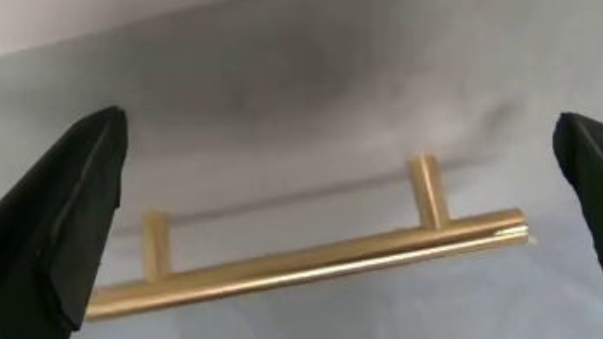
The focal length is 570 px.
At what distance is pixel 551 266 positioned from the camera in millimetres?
617

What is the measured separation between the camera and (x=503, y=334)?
1.994 ft

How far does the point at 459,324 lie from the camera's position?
619mm

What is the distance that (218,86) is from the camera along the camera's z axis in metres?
0.151

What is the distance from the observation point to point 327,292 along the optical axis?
0.657m

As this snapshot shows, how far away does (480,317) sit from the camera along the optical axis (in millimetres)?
617

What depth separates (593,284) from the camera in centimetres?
60.4

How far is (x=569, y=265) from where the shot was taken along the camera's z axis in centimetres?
61.5
